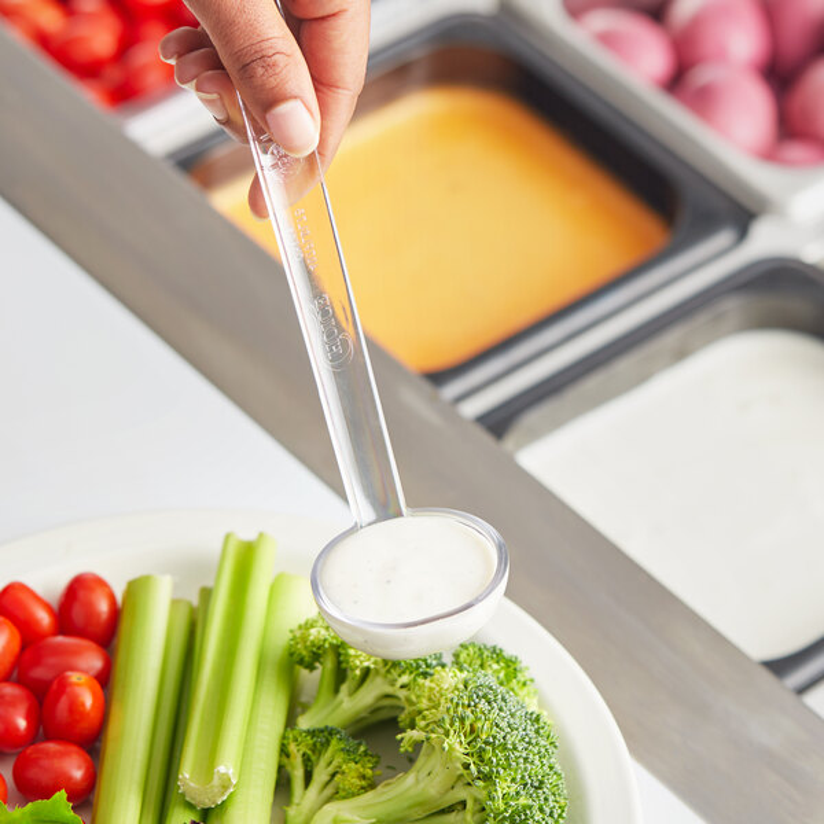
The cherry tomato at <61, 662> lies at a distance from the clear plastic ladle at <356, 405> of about five inches.
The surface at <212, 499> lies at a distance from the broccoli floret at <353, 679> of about four inches.
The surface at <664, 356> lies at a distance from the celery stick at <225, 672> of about twelve inches.
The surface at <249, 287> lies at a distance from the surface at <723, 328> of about nine inches.
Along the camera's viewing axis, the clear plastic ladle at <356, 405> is twenty-one inches out.
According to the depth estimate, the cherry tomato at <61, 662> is twenty-two inches from the camera.
